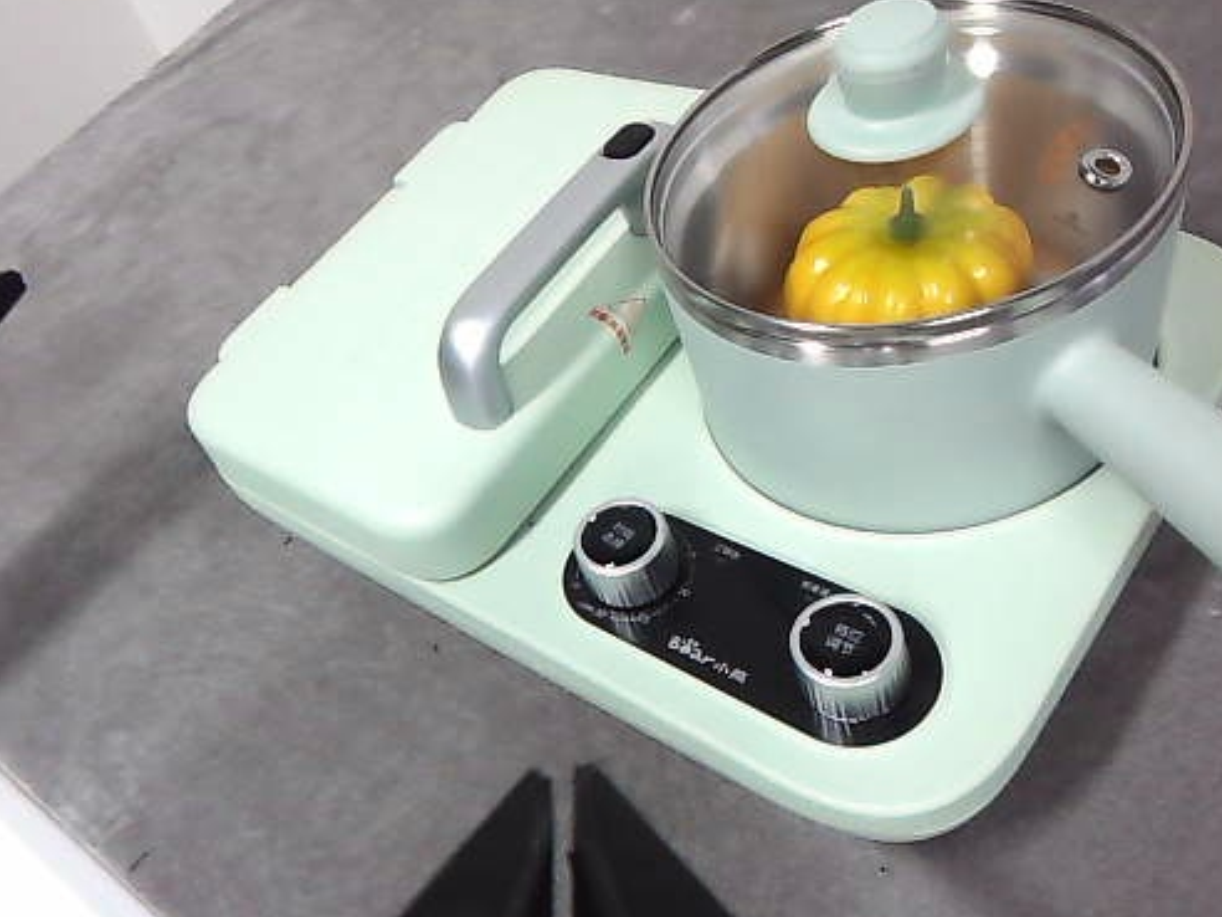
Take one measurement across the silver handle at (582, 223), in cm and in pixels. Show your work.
Actual size ≈ 13.1 cm
Edge pixels: (449, 404), (656, 124)
Size in pixels = √((656 - 449)² + (404 - 124)²) = 348 px
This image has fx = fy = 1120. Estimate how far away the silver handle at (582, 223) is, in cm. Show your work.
Distance = focal length · actual size / size in pixels = 1120 · 13.1 / 348 = 42.2 cm
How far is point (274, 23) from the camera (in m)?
0.882
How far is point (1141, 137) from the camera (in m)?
0.320
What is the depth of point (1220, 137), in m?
0.504
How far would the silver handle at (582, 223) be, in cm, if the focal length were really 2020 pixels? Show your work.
Distance = focal length · actual size / size in pixels = 2020 · 13.1 / 348 = 76.0 cm
